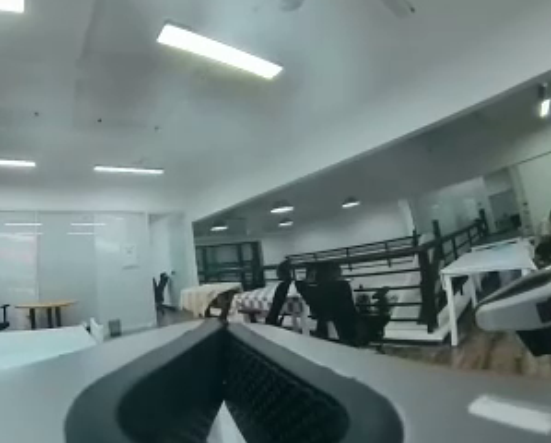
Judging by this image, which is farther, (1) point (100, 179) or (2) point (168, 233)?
(2) point (168, 233)

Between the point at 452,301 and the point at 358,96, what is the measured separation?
2667mm

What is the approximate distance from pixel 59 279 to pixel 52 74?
384.4 centimetres

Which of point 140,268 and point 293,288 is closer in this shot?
point 293,288

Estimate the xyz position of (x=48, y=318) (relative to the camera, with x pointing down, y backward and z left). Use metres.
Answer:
(1.884, -3.896, 3.944)

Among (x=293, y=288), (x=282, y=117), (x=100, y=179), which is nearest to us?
(x=293, y=288)

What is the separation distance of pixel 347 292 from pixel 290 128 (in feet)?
9.617

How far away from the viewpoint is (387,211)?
8022mm

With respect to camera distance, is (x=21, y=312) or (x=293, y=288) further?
(x=21, y=312)

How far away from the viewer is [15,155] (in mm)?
3904

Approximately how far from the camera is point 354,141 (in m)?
3.577

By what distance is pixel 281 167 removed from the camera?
452.7cm

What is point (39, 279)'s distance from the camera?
13.665ft

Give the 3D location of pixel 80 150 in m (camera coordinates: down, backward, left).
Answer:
(-1.475, -4.899, 4.158)

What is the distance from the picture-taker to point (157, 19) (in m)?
2.477

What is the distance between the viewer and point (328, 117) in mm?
3807

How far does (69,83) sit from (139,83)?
1087 millimetres

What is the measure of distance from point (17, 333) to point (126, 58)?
11.297 ft

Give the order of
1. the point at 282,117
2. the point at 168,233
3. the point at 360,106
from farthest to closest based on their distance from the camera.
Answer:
the point at 168,233
the point at 282,117
the point at 360,106

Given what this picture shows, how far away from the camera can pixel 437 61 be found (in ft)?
8.887

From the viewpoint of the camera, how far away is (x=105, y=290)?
500.5 centimetres

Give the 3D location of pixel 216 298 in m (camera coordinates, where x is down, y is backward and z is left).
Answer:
(1.250, -4.376, 0.920)

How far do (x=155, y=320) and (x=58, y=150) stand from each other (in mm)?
4272
